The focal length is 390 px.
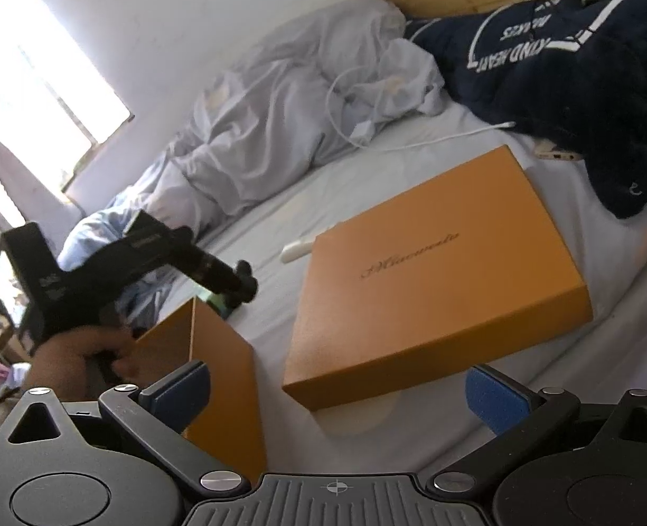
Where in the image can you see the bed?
[396,423]

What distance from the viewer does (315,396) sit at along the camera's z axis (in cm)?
34.1

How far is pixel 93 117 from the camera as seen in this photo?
1291 mm

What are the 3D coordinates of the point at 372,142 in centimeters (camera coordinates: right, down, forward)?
(10.1, -25.2, 80.1)

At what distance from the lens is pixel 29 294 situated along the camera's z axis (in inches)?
7.37

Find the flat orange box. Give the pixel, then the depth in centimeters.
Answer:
[437,275], 32.3 centimeters

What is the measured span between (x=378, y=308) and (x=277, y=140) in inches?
26.00

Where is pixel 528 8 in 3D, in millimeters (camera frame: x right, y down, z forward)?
(314, -402, 467)

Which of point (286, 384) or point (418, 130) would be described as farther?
point (418, 130)

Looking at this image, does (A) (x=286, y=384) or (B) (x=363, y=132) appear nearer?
(A) (x=286, y=384)

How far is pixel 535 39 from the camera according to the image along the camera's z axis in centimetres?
38.1

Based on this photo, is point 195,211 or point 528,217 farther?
point 195,211

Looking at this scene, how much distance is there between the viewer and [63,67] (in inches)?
45.99

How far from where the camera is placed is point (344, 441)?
0.312m

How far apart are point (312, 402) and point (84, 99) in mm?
1498

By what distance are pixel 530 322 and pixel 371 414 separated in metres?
0.150

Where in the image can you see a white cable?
(506, 125)

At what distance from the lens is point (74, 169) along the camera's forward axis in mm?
1340

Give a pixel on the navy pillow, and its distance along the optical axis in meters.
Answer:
[597, 75], 0.264 meters

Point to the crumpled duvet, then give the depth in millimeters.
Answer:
(289, 90), 897 millimeters

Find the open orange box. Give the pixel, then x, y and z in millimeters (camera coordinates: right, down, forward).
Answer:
(215, 355), at (-113, 95, 396)

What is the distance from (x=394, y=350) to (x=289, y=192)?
2.045 ft

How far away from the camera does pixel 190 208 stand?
97.5 centimetres
